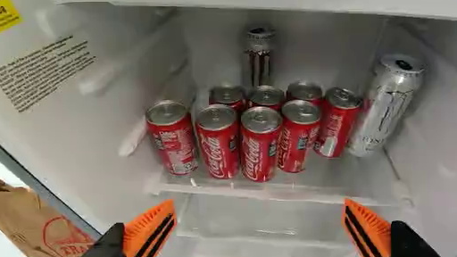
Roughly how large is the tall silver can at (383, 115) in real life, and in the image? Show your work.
True size ~ 15.3 cm
Edges: (369, 154), (406, 55)
Size in the image = sqrt((406 - 369)**2 + (154 - 55)**2) = 106 px
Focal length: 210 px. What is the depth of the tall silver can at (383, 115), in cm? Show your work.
Distance = focal length * true size / size in the image = 210 * 15.3 / 106 = 30.3 cm
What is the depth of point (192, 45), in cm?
41.9
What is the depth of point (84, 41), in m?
0.192
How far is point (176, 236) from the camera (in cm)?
45.0
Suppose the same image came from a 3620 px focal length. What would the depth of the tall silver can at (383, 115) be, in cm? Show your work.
Distance = focal length * true size / size in the image = 3620 * 15.3 / 106 = 522.5 cm
